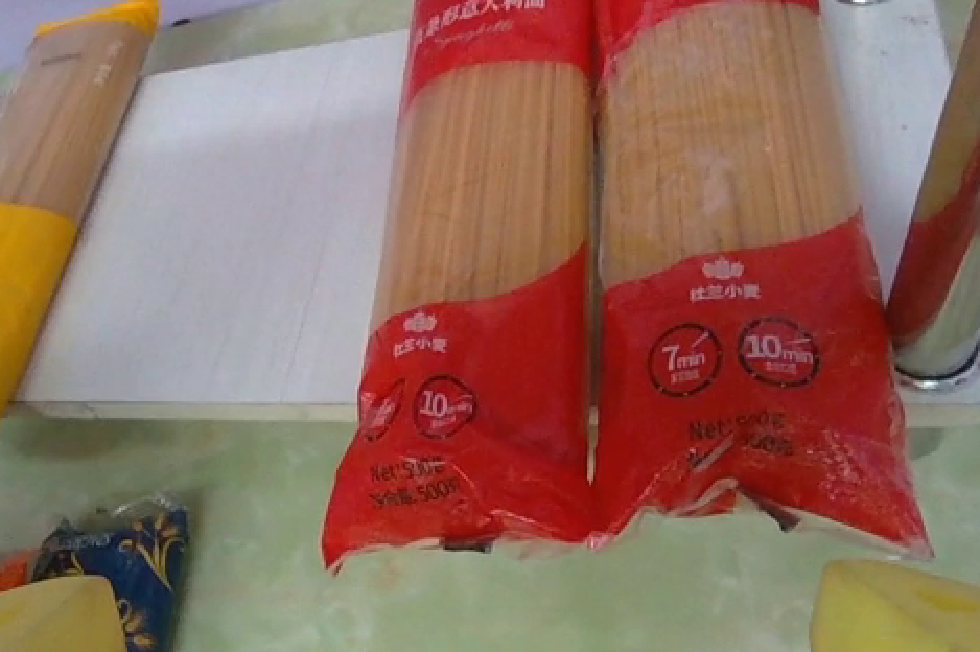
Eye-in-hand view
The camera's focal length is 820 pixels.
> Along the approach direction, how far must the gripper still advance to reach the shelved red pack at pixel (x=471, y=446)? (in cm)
Still 11.9 centimeters.
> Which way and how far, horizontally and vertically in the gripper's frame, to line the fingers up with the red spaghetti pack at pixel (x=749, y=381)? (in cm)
The in-plane displacement from the gripper axis to the red spaghetti pack at pixel (x=749, y=381) amounts to 7.4 centimeters right and 3.6 centimeters down.
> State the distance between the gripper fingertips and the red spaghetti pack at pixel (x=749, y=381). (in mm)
The red spaghetti pack at pixel (x=749, y=381) is 137 millimeters away.
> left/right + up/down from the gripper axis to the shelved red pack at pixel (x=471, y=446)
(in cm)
The in-plane displacement from the gripper axis to the shelved red pack at pixel (x=471, y=446) amounts to 0.4 centimeters right and 6.3 centimeters down.
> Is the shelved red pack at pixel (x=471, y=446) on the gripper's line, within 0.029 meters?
no
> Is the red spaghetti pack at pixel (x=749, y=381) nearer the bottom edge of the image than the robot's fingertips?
No.
